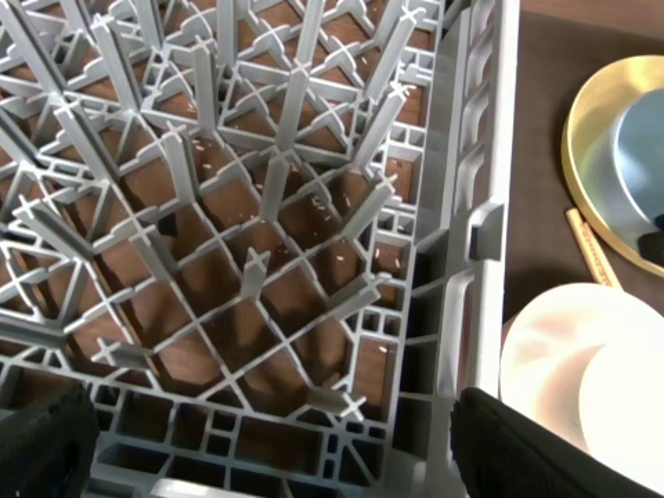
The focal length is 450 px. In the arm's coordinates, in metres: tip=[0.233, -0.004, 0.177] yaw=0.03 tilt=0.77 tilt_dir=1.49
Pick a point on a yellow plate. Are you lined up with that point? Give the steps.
Yellow plate: pixel (627, 78)
Where the gripper would land, going straight down: (240, 396)
Error right in the image ≈ 0.298 m
Error up in the image ≈ 0.241 m
Image right, in the arm's axes = (cos(yaw), sin(yaw)) = (cos(0.03), sin(0.03)) = (1.000, 0.030)
Image up, in the arm's axes = (-sin(yaw), cos(yaw)) = (-0.030, 1.000)
Move = error right × image right + error up × image up = 0.298 × (1.000, 0.030) + 0.241 × (-0.030, 1.000) = (0.291, 0.250) m
New position = tip + move = (0.233, -0.004) + (0.291, 0.250) = (0.524, 0.246) m
Length of the move = √(0.291² + 0.250²) = 0.384 m
Lined up (within 0.02 m)? 0.384 ≥ 0.02, so no
